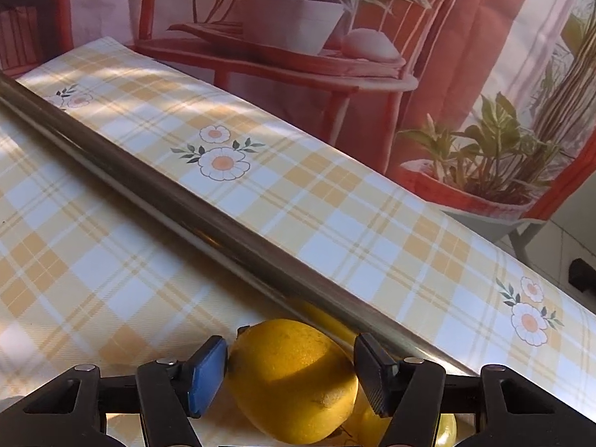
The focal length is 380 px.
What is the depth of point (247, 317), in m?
0.212
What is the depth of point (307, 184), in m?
0.287
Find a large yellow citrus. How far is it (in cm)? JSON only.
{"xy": [295, 384], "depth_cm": 13.3}
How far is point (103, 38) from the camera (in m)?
0.419
